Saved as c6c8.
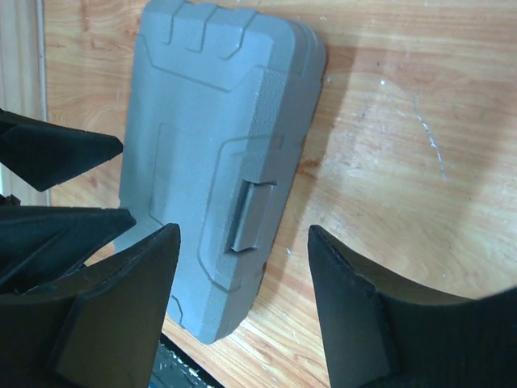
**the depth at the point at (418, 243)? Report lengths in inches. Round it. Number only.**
6

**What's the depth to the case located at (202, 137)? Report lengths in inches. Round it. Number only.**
7

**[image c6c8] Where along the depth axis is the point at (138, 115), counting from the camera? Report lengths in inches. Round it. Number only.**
8

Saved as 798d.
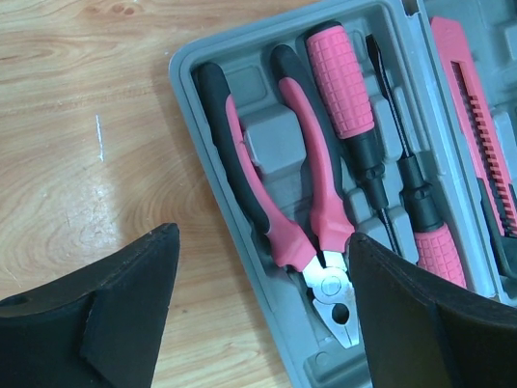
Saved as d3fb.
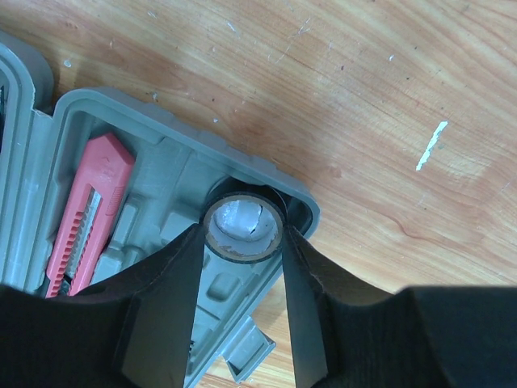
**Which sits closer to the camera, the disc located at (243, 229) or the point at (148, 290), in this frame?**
point at (148, 290)

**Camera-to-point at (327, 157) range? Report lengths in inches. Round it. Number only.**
6

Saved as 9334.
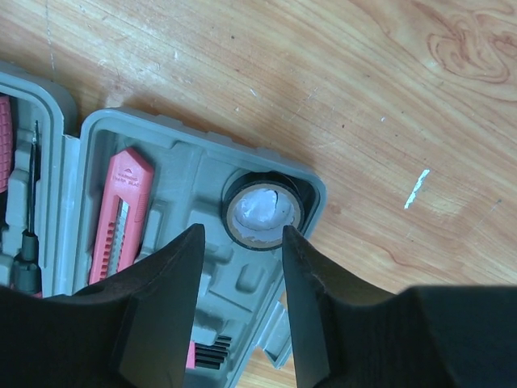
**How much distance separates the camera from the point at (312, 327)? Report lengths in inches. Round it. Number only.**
3

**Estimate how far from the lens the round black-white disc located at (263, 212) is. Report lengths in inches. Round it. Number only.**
7

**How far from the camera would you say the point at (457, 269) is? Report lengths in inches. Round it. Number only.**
8

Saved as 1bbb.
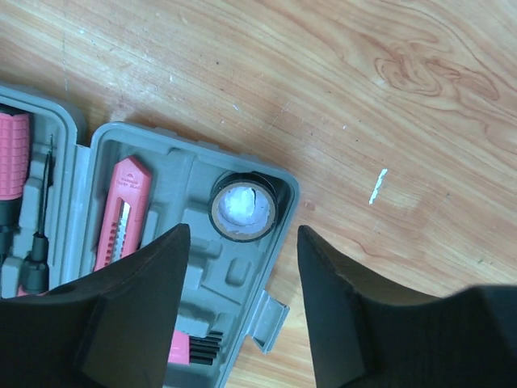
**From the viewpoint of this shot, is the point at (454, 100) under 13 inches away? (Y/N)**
Y

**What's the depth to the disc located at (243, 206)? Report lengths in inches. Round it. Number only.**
8

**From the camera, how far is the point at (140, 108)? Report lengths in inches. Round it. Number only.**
7

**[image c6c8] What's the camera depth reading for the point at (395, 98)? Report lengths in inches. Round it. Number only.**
6

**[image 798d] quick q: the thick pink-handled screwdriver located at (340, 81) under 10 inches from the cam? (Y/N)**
Y

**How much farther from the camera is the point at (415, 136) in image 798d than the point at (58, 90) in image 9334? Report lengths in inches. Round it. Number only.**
2

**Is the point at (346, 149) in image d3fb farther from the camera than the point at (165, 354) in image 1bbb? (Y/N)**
Y

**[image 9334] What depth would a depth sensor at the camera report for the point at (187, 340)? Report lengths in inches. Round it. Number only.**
4

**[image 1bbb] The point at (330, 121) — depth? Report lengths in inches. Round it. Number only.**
8

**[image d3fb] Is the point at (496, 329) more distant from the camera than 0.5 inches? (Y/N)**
Y

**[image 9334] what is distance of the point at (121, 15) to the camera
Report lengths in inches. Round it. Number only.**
6

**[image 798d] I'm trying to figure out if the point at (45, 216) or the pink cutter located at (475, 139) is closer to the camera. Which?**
point at (45, 216)

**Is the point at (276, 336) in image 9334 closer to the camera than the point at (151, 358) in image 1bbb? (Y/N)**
N

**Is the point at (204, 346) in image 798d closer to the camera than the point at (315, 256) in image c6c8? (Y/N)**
N

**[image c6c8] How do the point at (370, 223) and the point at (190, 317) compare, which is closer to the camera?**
point at (370, 223)

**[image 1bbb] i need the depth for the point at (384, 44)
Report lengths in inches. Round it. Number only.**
7

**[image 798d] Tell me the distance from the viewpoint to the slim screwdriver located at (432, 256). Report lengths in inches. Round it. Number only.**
8

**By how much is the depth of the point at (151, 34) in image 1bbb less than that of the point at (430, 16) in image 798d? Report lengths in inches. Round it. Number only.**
1

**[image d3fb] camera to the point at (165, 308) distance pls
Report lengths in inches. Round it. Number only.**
3

